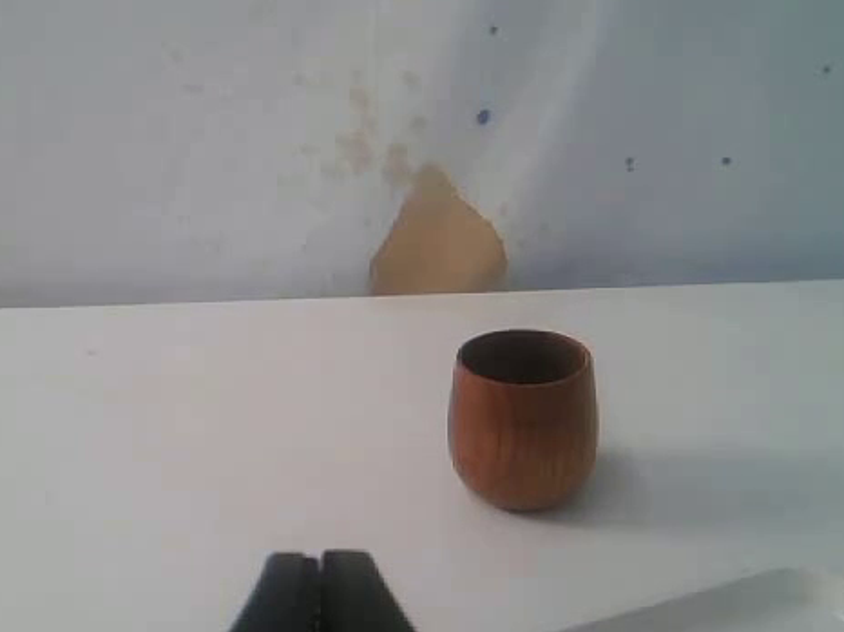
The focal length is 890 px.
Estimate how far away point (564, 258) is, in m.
0.701
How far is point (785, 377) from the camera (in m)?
0.543
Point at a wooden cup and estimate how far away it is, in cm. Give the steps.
Pixel: (520, 417)
Edges: (522, 330), (522, 509)
Span in pixels = 509 - 330 = 179 px
Physical span: about 9.0 cm
Depth = focal length * physical span / span in pixels = 890 * 9.0 / 179 = 44.7 cm
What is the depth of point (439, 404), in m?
0.549
